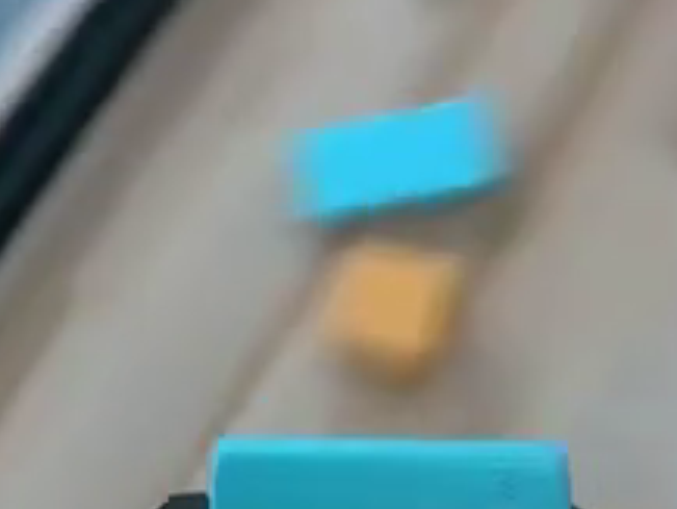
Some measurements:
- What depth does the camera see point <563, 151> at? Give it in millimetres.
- 340 mm
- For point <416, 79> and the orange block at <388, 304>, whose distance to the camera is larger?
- Point <416, 79>
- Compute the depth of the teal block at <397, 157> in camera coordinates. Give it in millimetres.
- 325 mm
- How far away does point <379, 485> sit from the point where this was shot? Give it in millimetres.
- 83 mm
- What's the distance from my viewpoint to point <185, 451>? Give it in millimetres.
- 311 mm
